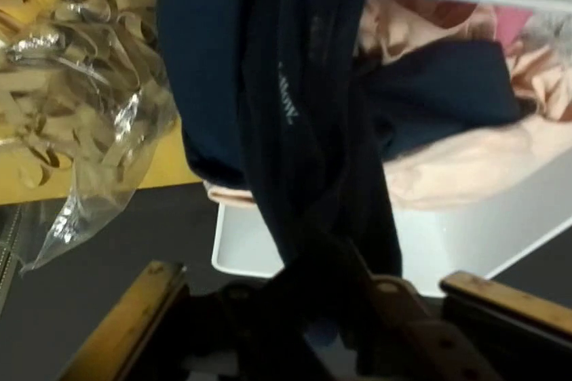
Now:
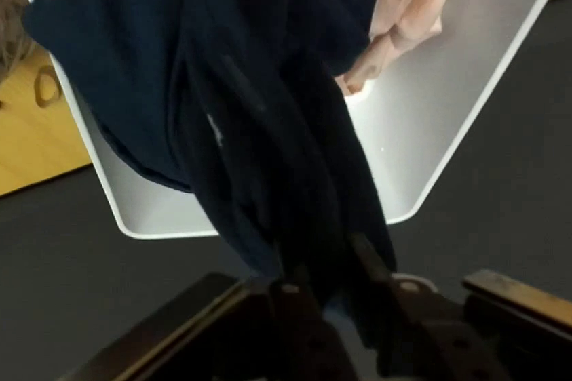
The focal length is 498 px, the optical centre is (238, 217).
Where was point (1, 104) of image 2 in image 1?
hidden
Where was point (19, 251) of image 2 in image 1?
[90, 248]
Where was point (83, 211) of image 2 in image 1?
[155, 224]
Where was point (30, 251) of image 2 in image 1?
[101, 250]
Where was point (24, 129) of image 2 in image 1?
hidden
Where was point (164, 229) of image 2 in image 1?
[245, 266]
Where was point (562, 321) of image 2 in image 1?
on the gripper
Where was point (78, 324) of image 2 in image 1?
hidden
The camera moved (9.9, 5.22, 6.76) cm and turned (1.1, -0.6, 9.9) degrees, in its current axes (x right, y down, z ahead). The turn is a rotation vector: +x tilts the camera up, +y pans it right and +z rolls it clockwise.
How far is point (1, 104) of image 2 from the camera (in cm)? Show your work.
In image 1: hidden, so can't triangulate
Estimated depth ≈ 54.8 cm
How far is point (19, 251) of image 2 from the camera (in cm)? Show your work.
In image 1: (90, 248)
Lens distortion: small
Corrected for the turn = (90, 248) rotated by (-1.1, 0.6, -9.9) degrees = (104, 282)
Disparity in x = 104 - 19 = 85 px
Pixels from centre = 104 - 238 = -134 px
Depth = (focal length * move right - pixels from centre * move ahead) / disparity = (498 * 9.9 - (-134) * 6.76) / 85 = (4930.2 - (-905.84)) / 85 = 5836.04 / 85 = 68.7 cm
